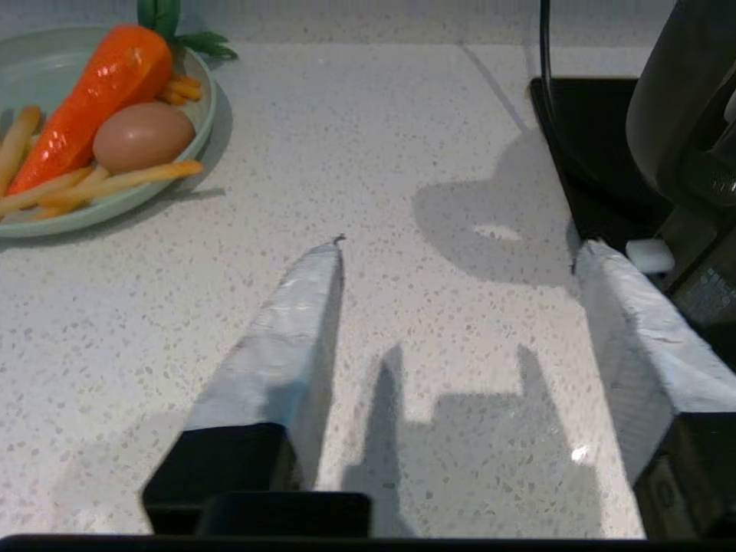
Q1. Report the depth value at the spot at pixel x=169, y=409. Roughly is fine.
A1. 10 in or so.

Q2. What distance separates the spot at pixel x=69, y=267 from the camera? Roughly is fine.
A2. Maybe 12 in.

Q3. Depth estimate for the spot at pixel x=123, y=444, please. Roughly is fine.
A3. Approximately 10 in.

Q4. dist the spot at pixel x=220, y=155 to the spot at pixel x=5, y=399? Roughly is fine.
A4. About 8 in apart.

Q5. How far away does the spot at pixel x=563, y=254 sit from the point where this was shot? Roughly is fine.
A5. Roughly 12 in from the viewpoint.

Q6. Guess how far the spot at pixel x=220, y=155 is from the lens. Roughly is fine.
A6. Maybe 14 in.

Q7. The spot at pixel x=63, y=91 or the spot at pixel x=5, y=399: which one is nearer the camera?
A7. the spot at pixel x=5, y=399

